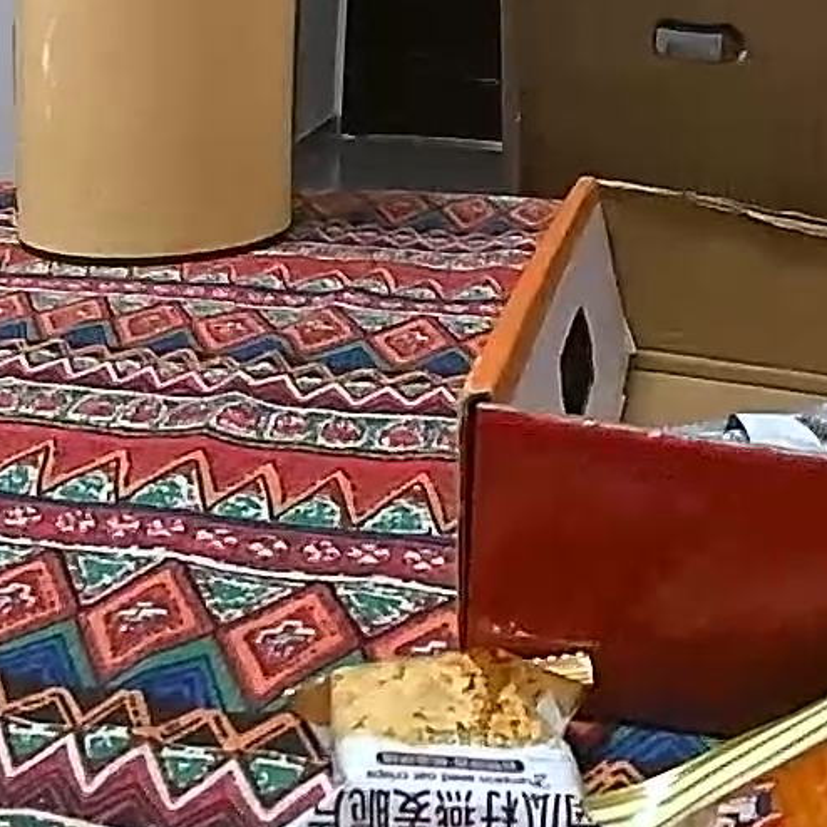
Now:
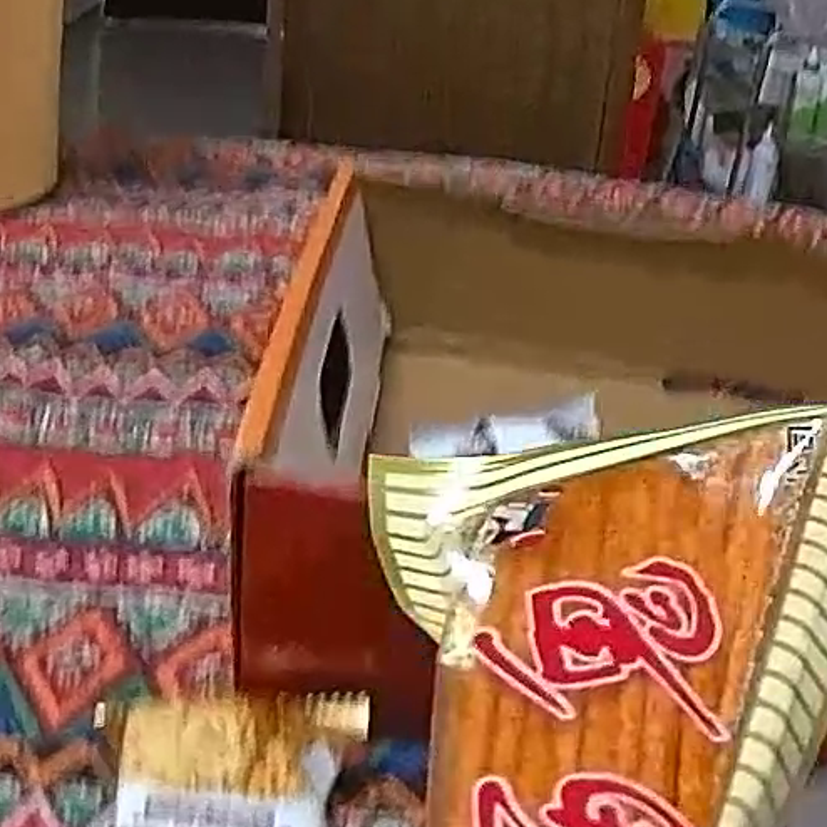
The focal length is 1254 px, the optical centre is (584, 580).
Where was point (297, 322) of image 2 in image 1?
[536, 288]
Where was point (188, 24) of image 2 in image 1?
[424, 138]
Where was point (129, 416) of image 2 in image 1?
[359, 422]
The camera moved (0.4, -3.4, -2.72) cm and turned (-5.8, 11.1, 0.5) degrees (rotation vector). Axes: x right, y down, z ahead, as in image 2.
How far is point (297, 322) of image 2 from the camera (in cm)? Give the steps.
In image 1: (536, 288)
Lens distortion: too large to triangulate
Depth by eye ~ 31.4 cm
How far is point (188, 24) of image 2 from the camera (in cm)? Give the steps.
In image 1: (424, 138)
Lens distortion: too large to triangulate
Depth by eye ~ 416.8 cm
